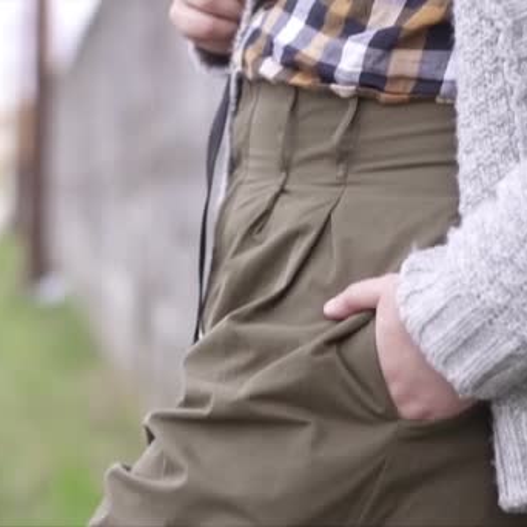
I'd like the real length of the cardigan cuff, please. [m] Just the number. 0.14
From the camera, how far is the cardigan cuff? [m] Just the number. 1.48
